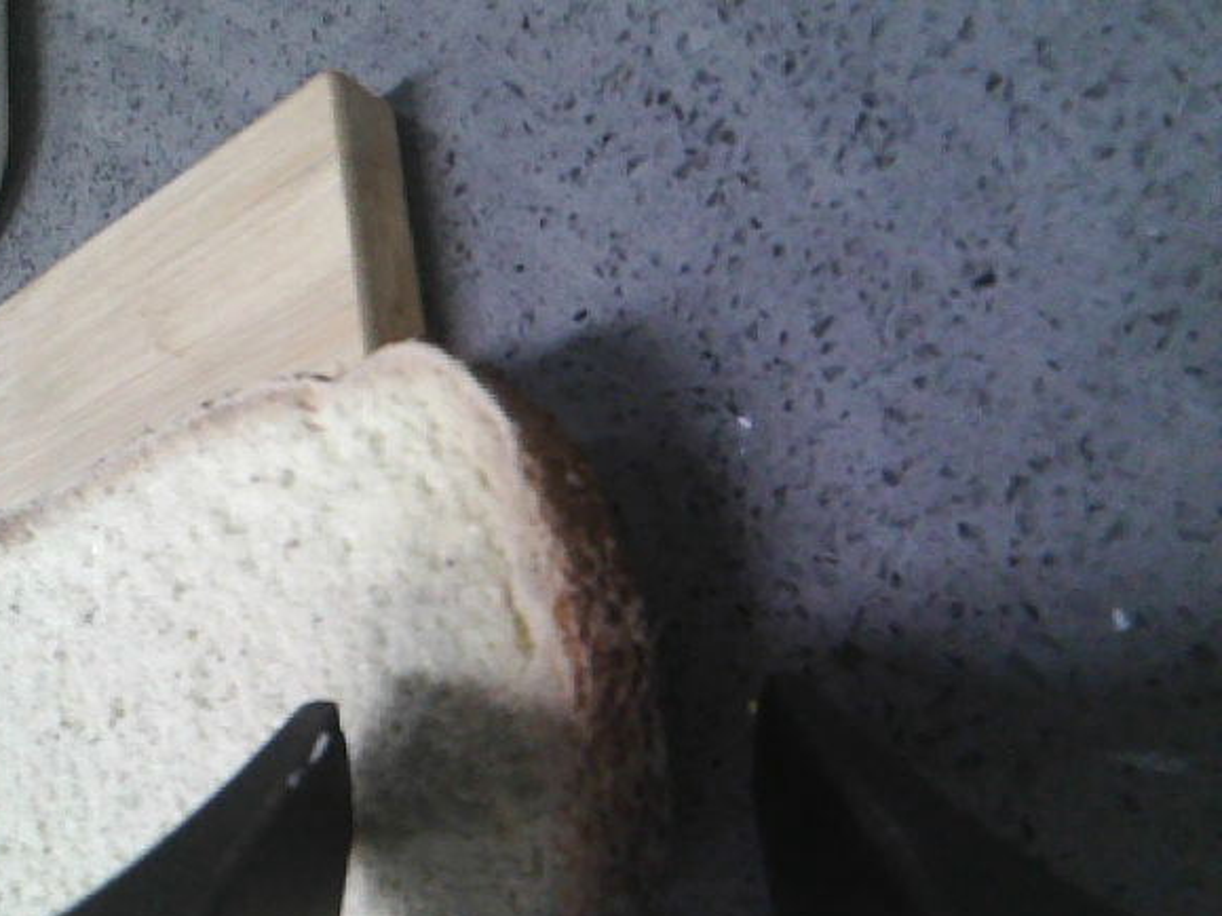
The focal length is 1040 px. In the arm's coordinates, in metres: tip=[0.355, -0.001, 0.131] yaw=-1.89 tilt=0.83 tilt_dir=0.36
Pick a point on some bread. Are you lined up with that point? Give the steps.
Bread: at (385, 547)
Going straight down, the gripper lands at: (566, 767)
Error right in the image ≈ -0.025 m
Error up in the image ≈ 0.028 m
Image right, in the arm's axes = (cos(yaw), sin(yaw)) = (cos(-1.89), sin(-1.89)) = (-0.314, -0.949)
Image up, in the arm's axes = (-sin(yaw), cos(yaw)) = (0.949, -0.314)
Move = error right × image right + error up × image up = -0.025 × (-0.314, -0.949) + 0.028 × (0.949, -0.314) = (0.034, 0.015) m
New position = tip + move = (0.355, -0.001) + (0.034, 0.015) = (0.389, 0.014) m
Distance to move = √(0.034² + 0.015²) = 0.037 m
Lined up (within 0.02 m)? 0.037 ≥ 0.02, so no
